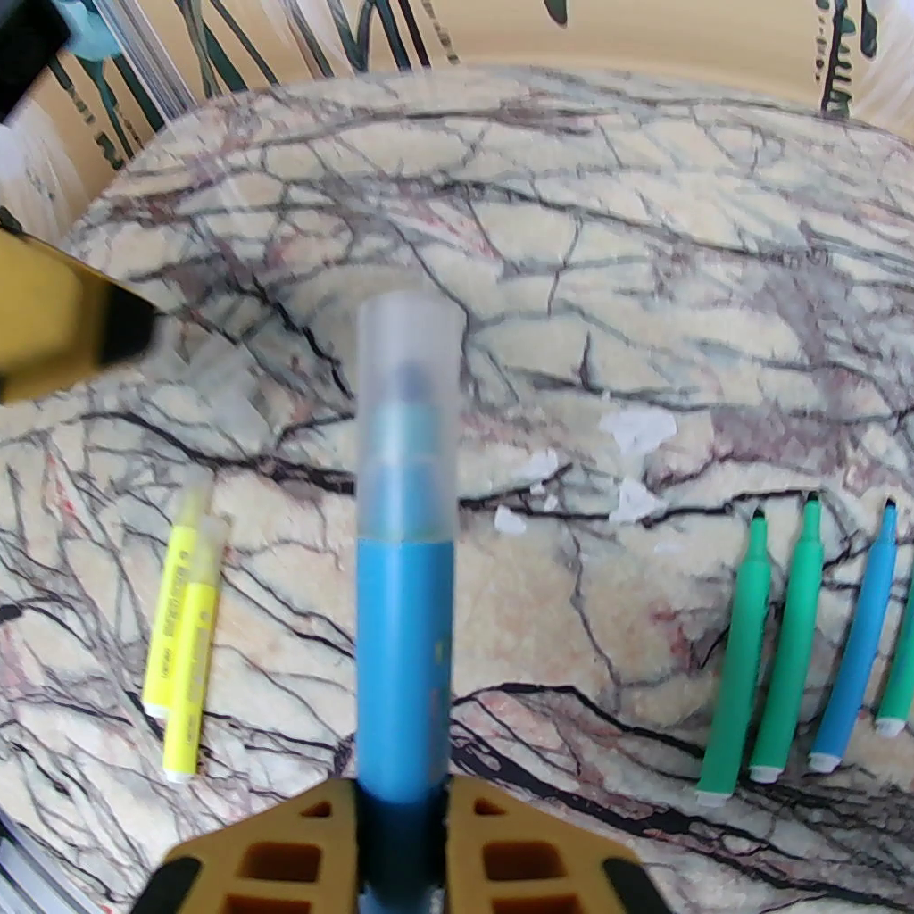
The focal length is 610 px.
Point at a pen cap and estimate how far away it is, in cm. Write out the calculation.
Location: (408, 331)
Endpoints: (403, 541), (412, 291)
Size in the image = √((412 − 403)² + (541 − 291)²) = 250 px
Real size ≈ 3.8 cm
Distance from the camera = focal length × real size / size in the image = 610 × 3.8 / 250 = 9.3 cm
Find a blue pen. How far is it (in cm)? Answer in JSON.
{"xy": [836, 728], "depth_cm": 16.2}
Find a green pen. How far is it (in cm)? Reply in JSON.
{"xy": [752, 582], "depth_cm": 20.1}
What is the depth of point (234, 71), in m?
0.609
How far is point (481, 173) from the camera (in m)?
0.380
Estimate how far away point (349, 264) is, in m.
0.367
